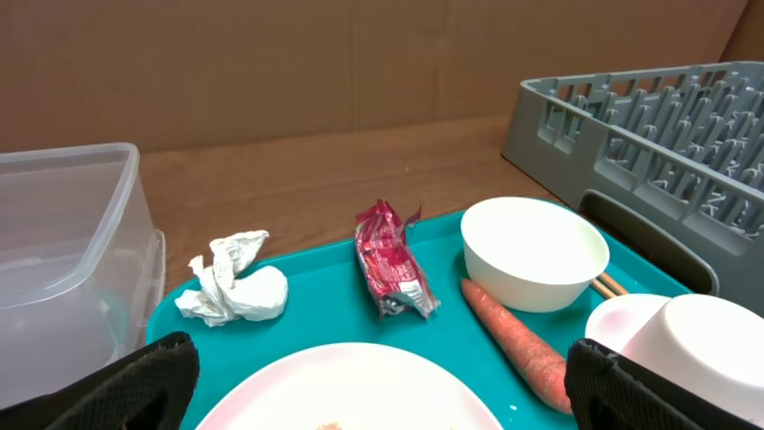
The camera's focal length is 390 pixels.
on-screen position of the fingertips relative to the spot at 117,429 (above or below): above
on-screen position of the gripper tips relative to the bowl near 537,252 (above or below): below
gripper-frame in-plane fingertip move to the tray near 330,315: left: 4.2 cm, down: 13.7 cm
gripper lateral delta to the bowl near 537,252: right: 14.0 cm
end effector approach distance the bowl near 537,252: 22.8 cm
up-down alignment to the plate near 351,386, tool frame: down: 13.6 cm
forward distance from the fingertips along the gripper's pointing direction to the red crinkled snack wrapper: 19.2 cm
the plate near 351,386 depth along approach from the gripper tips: 10.5 cm
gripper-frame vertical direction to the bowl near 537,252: down
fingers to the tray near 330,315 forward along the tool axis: 17.3 cm
